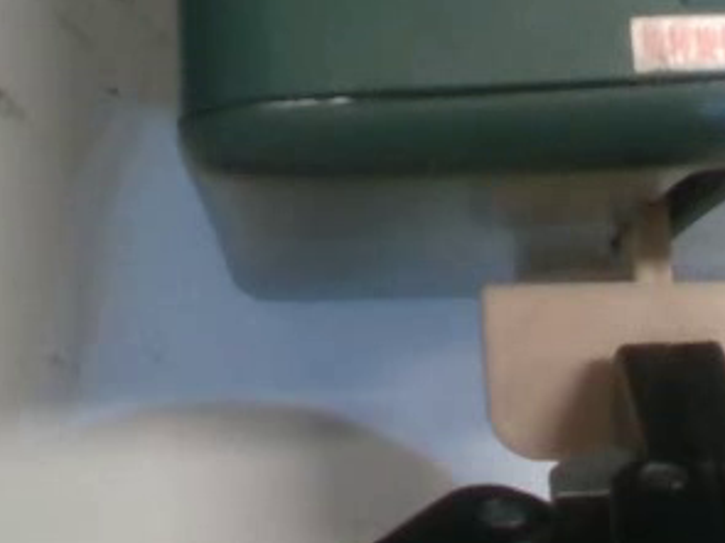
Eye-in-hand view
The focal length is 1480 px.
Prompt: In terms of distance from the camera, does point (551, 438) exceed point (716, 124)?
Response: yes

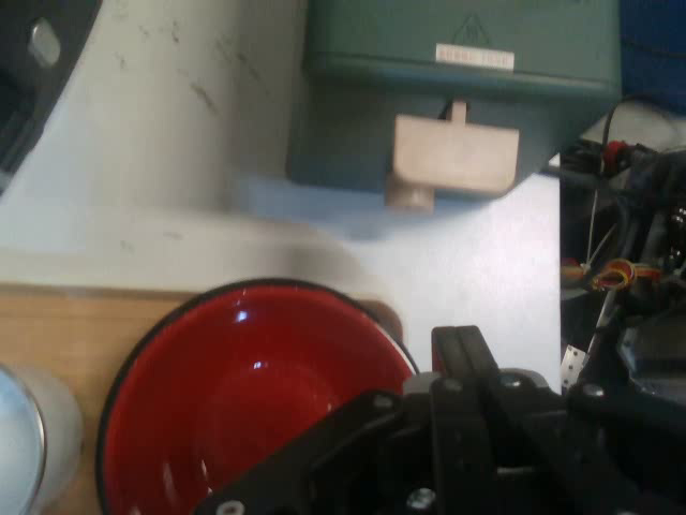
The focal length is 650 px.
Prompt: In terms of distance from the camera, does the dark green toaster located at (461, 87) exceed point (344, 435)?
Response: yes

